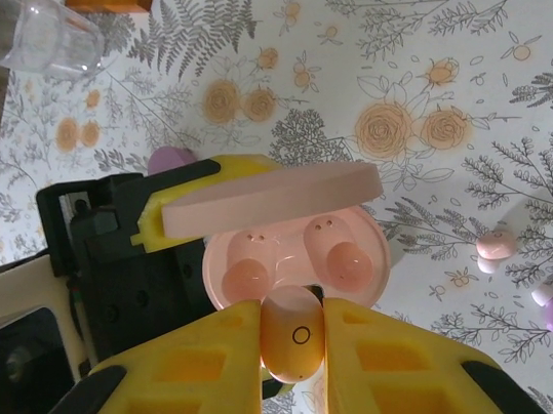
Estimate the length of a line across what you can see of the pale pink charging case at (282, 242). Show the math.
True size ≈ 5.5 cm
Opposite edges: (206, 251), (381, 231)
Size in the image = √((381 - 206)² + (251 - 231)²) = 176 px
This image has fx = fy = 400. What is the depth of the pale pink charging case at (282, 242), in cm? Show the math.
Distance from the camera = focal length · true size / size in the image = 400 · 5.5 / 176 = 12.5 cm
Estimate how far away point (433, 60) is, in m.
0.273
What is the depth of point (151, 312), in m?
0.156
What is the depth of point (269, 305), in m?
0.088
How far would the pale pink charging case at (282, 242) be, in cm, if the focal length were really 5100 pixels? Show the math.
Distance from the camera = focal length · true size / size in the image = 5100 · 5.5 / 176 = 159.4 cm
